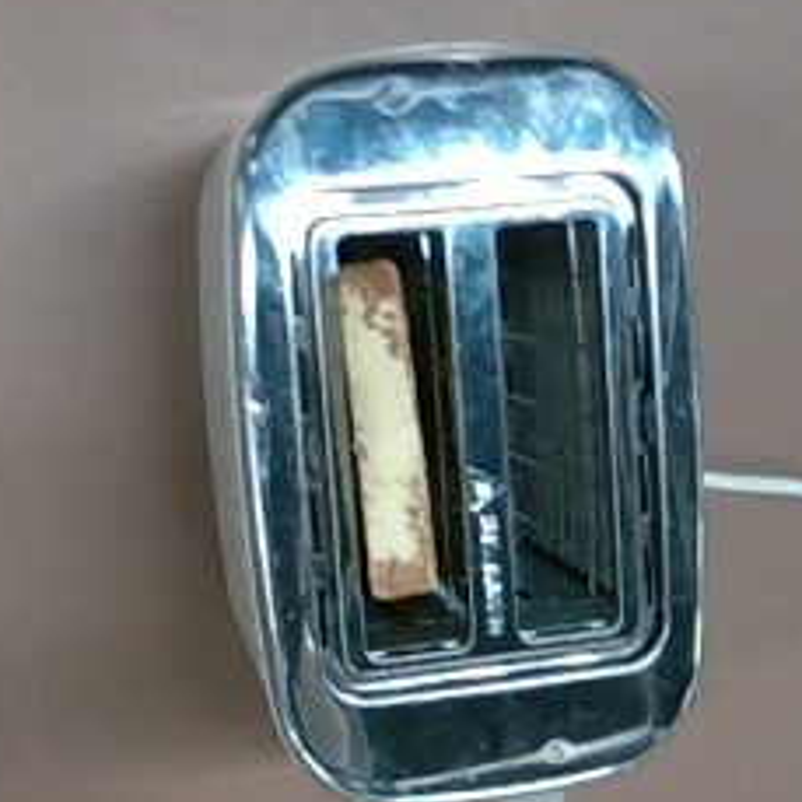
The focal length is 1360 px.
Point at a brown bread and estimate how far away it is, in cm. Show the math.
Position in the image: (383, 439)
Endpoints: (367, 264), (405, 598)
Span in the image = sqrt((405 - 367)**2 + (598 - 264)**2) = 336 px
Physical span ~ 11.2 cm
Distance = focal length * physical span / span in the image = 1360 * 11.2 / 336 = 45.3 cm
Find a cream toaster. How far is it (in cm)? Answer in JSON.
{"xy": [453, 148], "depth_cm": 43.2}
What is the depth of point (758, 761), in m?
0.672
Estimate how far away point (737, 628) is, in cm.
66.3
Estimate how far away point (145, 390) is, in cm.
60.3
